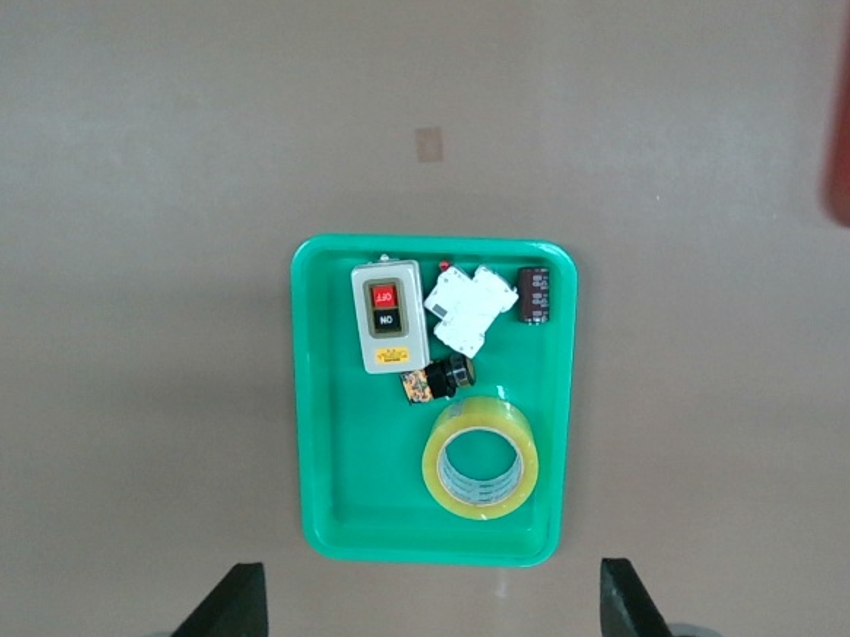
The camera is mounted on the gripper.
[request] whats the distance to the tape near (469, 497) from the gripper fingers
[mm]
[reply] Roughly 400 millimeters.
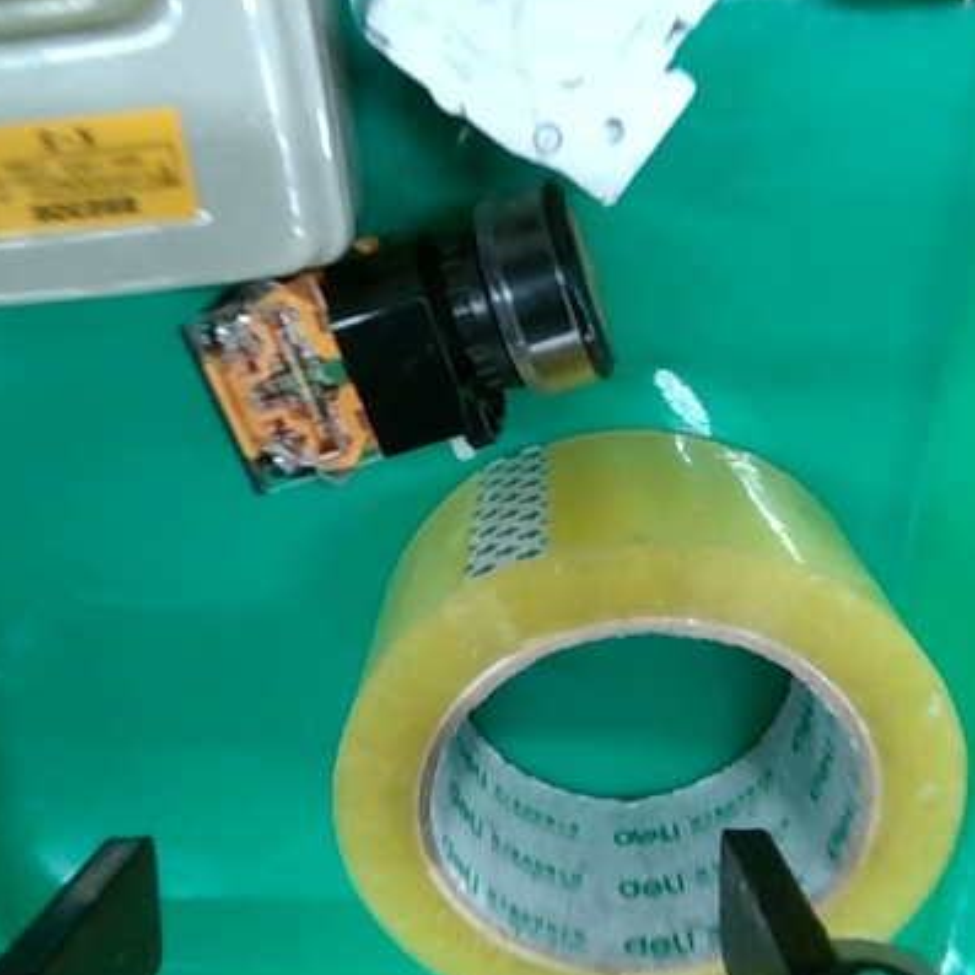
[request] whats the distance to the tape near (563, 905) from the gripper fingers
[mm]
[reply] Roughly 44 millimeters.
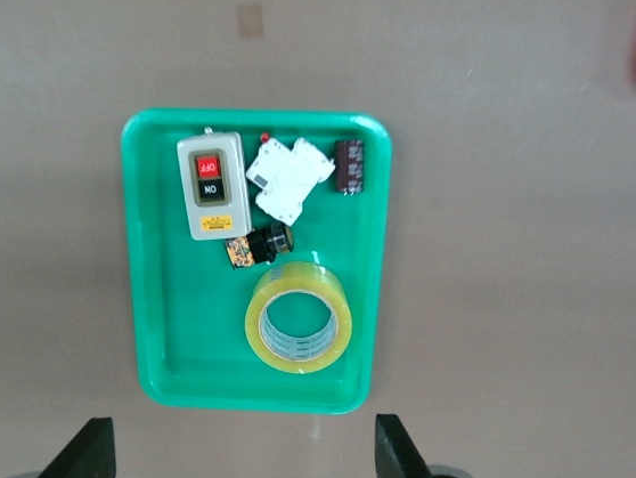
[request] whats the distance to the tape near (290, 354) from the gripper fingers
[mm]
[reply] Roughly 316 millimeters.
